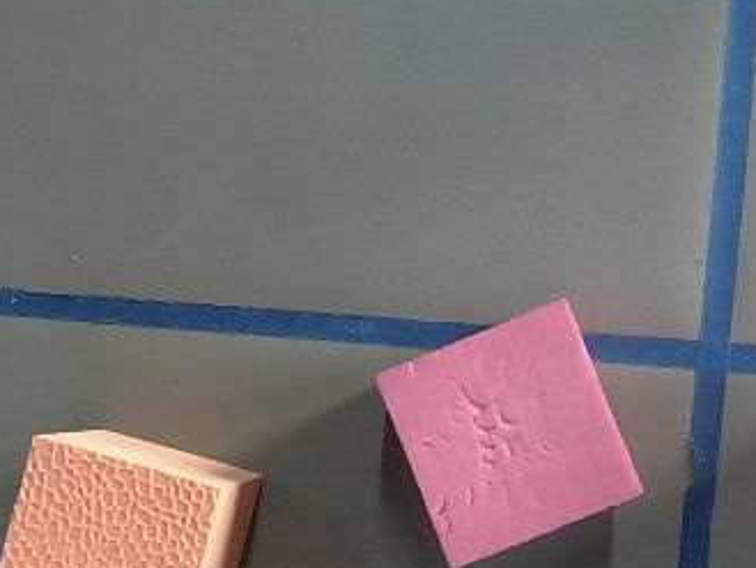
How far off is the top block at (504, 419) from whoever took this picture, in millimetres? about 307 mm
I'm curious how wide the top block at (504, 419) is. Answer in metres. about 0.059 m
